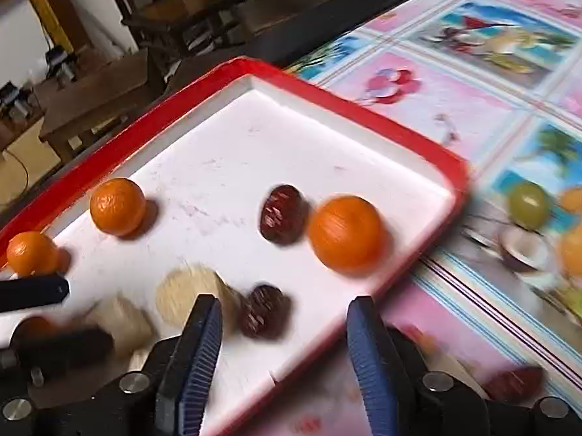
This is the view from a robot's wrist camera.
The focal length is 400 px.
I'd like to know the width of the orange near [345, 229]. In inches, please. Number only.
1.4
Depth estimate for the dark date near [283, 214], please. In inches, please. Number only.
8.0
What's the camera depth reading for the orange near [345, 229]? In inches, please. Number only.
6.9
